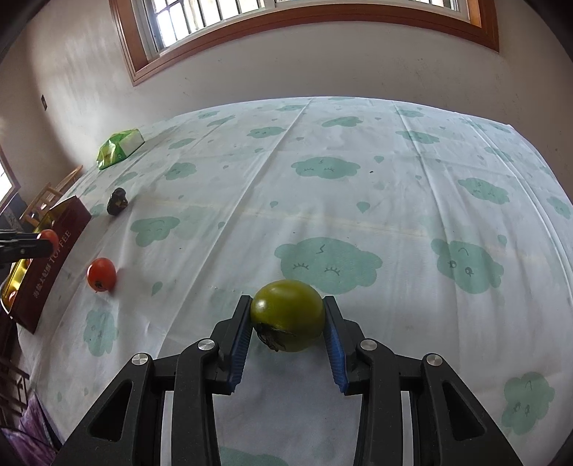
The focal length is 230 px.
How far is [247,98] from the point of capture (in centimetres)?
74.8

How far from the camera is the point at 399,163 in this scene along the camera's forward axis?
0.723 ft

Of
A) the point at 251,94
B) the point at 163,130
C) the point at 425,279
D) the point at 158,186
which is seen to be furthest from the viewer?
the point at 251,94

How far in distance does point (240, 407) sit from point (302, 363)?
0.141ft

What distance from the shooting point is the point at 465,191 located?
176mm

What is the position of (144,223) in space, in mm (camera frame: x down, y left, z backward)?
(-12, 164, -224)

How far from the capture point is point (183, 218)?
0.706 ft

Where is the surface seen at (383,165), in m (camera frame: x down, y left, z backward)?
(-0.075, -0.105, -0.222)

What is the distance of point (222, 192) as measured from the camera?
0.231 meters

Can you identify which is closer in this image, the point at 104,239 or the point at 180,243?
the point at 180,243

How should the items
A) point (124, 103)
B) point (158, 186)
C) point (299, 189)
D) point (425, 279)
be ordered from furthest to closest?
point (124, 103), point (158, 186), point (299, 189), point (425, 279)

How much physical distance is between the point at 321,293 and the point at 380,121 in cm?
31.2

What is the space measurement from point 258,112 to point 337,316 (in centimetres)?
45.5

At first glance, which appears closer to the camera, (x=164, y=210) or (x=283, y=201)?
(x=283, y=201)

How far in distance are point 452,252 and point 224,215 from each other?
0.196 m

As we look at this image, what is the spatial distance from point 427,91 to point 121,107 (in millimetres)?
1511

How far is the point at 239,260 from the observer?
16.4cm

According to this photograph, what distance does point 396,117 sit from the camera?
32.4 centimetres

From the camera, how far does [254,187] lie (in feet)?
0.744

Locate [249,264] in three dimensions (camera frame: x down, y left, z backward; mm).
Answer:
(22, 26, -161)

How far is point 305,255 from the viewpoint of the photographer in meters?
0.158

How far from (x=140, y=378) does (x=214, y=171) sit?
0.842 ft

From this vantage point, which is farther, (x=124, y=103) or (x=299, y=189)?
(x=124, y=103)
